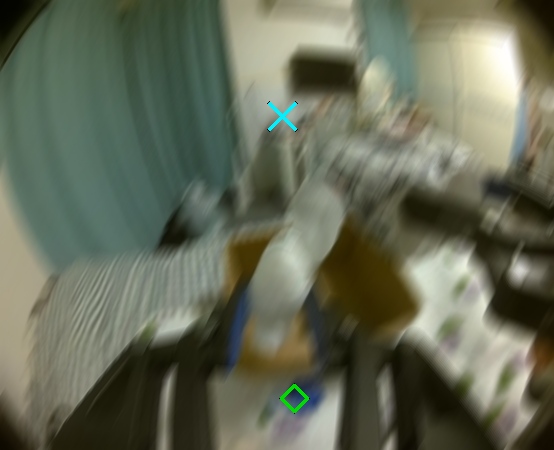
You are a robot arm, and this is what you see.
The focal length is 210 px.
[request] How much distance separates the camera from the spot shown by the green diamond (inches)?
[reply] about 8.1 inches
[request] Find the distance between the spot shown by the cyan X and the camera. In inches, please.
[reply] about 65.4 inches
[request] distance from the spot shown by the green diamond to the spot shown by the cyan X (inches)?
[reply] about 74.8 inches
